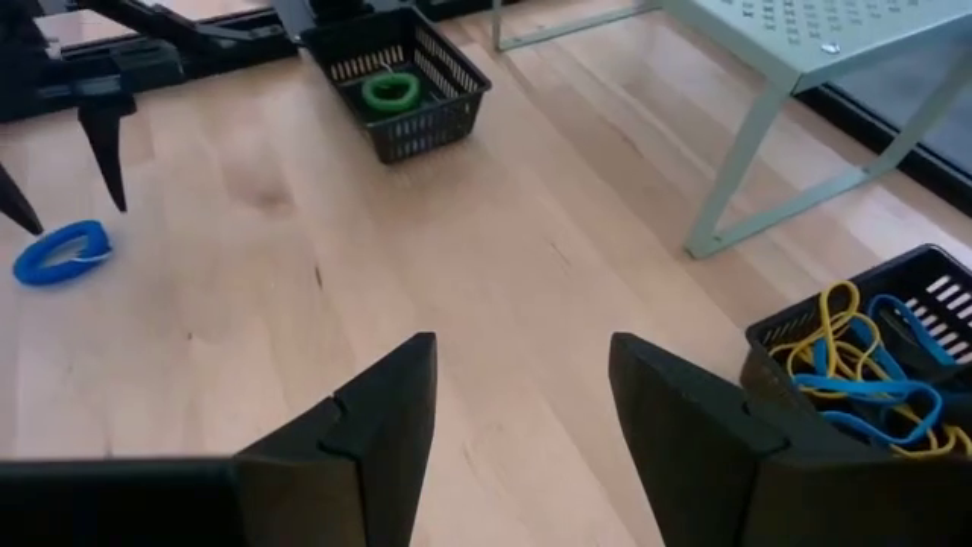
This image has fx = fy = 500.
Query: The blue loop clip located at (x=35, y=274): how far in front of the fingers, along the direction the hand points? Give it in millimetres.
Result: 218
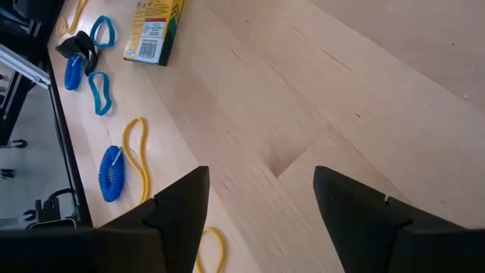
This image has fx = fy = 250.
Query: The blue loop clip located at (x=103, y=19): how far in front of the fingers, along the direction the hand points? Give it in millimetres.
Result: 287
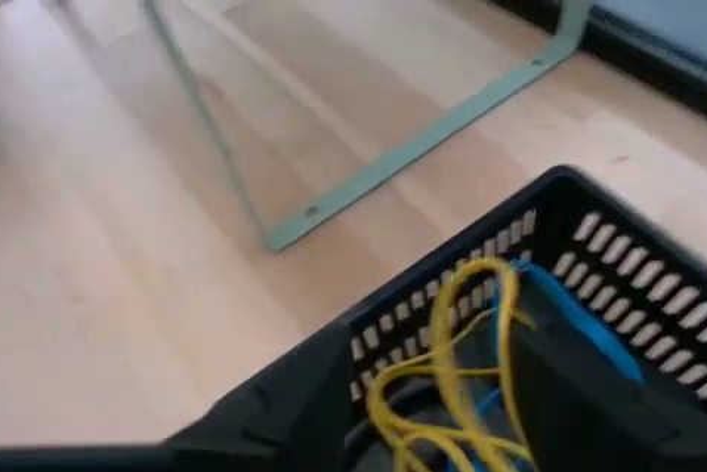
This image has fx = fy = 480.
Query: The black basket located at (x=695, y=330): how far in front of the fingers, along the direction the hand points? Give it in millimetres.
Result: 53
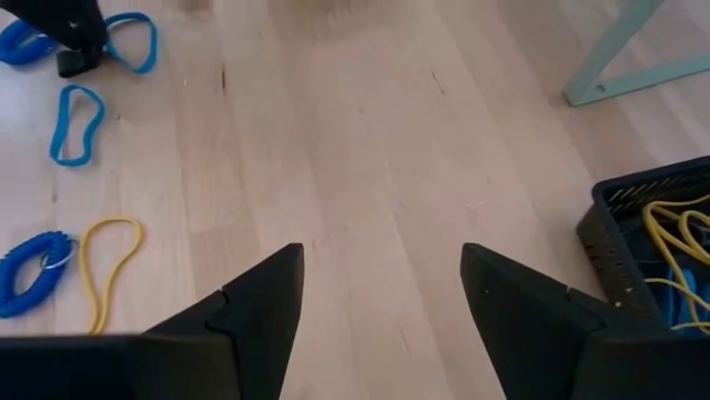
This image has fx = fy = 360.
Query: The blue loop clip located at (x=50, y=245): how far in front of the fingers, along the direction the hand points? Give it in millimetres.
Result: 123
